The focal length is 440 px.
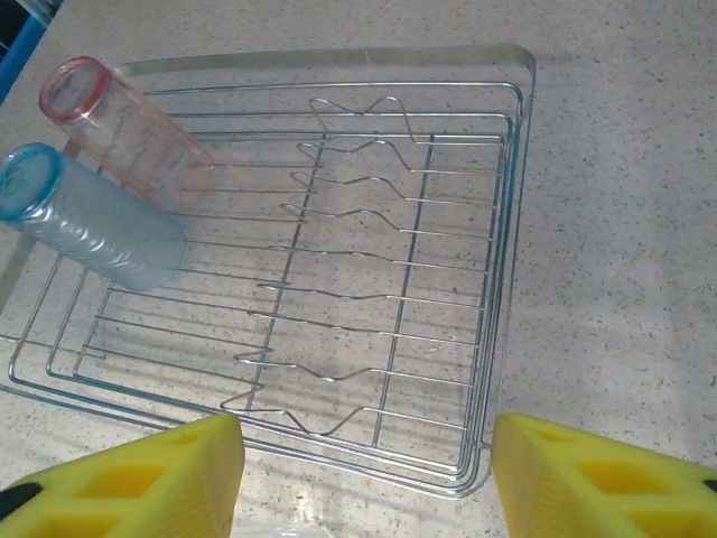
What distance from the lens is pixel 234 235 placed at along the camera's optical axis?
0.455 m

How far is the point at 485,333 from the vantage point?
0.348m

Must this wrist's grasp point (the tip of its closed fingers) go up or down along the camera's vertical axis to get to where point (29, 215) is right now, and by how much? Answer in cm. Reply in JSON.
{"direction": "up", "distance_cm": 7.6}

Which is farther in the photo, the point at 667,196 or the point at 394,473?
the point at 667,196

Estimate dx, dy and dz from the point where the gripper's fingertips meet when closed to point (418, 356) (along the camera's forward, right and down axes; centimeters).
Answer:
(27.0, 4.7, 3.4)

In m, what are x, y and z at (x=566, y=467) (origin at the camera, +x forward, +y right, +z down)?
(0.067, 0.032, 0.030)

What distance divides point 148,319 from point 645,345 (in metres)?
0.446

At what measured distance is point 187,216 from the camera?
0.481 meters

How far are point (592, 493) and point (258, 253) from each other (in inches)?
15.99

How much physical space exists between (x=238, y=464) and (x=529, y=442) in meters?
0.059

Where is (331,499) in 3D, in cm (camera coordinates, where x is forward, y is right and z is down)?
(34.0, -2.3, 17.6)

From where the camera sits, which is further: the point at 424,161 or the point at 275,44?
the point at 275,44

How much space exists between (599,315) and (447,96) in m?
0.260

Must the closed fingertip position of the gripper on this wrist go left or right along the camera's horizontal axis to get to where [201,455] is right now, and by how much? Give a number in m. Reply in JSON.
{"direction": "left", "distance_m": 0.028}

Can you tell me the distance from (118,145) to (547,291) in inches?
14.86

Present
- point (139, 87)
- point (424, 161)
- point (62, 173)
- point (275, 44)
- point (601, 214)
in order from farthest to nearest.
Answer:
point (139, 87)
point (275, 44)
point (424, 161)
point (601, 214)
point (62, 173)

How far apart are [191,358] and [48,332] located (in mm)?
188

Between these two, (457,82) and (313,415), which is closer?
(313,415)

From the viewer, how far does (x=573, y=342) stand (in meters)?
0.337

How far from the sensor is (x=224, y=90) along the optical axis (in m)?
0.540

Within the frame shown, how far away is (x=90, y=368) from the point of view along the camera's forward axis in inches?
17.41

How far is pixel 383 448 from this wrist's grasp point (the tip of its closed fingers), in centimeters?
27.2

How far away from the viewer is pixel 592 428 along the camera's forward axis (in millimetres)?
313

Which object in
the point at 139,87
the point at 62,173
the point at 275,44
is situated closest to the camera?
the point at 62,173

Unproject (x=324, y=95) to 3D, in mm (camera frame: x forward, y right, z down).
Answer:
(495, -41, -201)

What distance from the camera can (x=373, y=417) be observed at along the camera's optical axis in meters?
0.355

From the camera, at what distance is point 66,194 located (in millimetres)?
320
